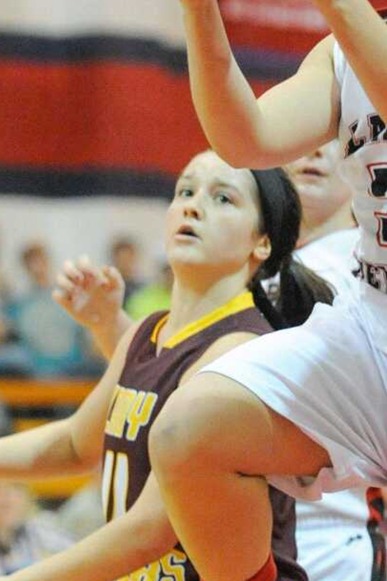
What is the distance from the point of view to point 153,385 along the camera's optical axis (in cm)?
611

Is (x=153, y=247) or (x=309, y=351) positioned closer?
(x=309, y=351)

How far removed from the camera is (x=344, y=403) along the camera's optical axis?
545 cm

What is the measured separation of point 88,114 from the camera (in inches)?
996

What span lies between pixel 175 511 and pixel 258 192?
1432 millimetres

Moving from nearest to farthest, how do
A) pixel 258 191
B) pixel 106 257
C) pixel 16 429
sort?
pixel 258 191 → pixel 16 429 → pixel 106 257

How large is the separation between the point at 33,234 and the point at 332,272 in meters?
18.0

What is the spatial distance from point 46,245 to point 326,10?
67.1 feet

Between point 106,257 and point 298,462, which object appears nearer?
point 298,462

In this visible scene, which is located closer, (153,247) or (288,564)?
(288,564)

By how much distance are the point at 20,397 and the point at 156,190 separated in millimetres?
5694

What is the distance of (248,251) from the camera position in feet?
21.1

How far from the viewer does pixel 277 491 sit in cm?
602

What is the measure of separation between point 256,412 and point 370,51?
0.73 meters

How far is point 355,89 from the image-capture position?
18.8 feet

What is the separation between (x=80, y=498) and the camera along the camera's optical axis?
14.9 m

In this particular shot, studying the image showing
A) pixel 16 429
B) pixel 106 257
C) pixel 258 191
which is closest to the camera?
pixel 258 191

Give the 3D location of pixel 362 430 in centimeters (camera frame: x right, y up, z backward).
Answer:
(31, -25, -548)

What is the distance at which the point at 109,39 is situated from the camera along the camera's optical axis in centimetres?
2495

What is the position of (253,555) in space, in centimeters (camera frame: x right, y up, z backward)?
(11, -47, -531)

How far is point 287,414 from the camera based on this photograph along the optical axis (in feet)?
17.3

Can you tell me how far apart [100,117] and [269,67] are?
5.02ft

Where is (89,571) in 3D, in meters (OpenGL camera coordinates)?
(-0.19, -0.53, -5.64)
